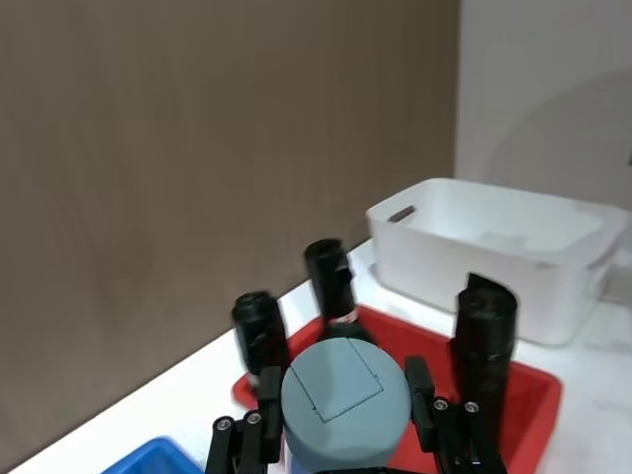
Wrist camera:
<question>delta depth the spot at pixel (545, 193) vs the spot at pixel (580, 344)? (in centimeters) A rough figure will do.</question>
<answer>38cm</answer>
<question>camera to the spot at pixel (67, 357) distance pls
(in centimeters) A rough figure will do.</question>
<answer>44cm</answer>
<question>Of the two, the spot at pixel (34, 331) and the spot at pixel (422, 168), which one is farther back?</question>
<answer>the spot at pixel (422, 168)</answer>
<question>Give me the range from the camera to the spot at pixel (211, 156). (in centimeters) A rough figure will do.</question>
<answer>51cm</answer>
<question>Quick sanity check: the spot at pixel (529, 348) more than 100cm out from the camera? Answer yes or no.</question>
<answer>no</answer>
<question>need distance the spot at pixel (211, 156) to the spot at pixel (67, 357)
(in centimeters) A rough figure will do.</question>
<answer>26cm</answer>
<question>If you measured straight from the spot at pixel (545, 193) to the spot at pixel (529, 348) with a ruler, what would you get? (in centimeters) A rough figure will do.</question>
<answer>49cm</answer>
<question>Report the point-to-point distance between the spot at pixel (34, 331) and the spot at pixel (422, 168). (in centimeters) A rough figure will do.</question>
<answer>71cm</answer>
